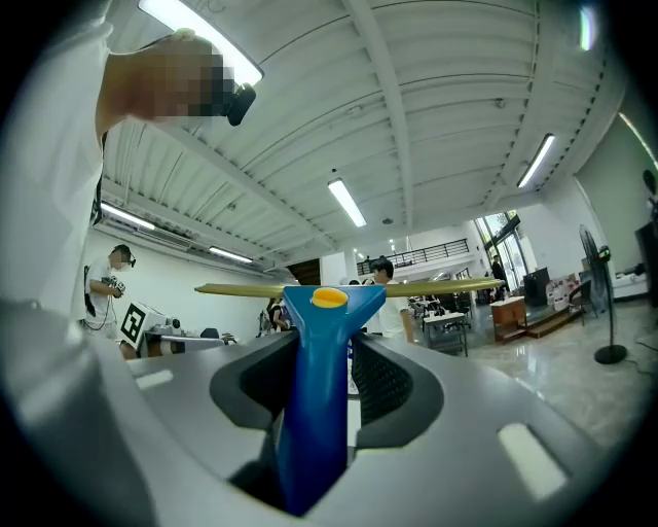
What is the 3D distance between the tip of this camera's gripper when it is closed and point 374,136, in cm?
204.7

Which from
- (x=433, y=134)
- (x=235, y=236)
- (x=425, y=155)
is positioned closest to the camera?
(x=433, y=134)

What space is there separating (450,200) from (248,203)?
3837 millimetres

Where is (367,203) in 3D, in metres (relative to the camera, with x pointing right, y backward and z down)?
(0.666, -2.659, -0.997)

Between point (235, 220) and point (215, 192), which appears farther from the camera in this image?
point (235, 220)

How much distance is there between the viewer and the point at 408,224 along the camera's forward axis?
10.277ft

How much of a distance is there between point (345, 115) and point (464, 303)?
14.248 ft

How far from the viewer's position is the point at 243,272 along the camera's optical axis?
4.86m

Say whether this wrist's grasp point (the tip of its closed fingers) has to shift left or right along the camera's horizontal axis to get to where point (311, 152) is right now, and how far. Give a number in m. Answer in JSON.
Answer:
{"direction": "left", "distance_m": 0.226}

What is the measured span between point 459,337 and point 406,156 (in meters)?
3.29

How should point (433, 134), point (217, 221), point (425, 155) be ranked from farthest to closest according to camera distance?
point (217, 221) > point (425, 155) > point (433, 134)

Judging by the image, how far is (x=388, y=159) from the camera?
1765mm

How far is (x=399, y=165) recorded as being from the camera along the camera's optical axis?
6.107 ft

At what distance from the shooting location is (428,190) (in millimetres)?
2358

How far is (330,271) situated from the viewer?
4413 millimetres

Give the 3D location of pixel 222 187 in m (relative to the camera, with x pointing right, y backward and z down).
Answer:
(-1.635, -1.963, -1.077)

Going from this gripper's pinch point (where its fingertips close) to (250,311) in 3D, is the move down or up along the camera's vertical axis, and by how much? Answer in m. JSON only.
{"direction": "down", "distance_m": 1.768}

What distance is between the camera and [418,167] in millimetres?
1878

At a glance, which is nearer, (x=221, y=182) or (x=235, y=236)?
(x=221, y=182)

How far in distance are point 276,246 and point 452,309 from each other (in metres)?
4.73

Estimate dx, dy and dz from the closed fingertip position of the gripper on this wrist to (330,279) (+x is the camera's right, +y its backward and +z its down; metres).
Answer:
(0.011, -4.210, 0.523)

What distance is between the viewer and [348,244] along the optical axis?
12.972 feet

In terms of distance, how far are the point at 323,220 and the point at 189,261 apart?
400.9 cm

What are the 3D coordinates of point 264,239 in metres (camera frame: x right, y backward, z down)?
(-1.634, -3.685, -0.487)

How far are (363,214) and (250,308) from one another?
4.74 m

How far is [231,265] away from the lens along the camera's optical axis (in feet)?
14.78

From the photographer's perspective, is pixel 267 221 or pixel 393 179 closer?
pixel 393 179
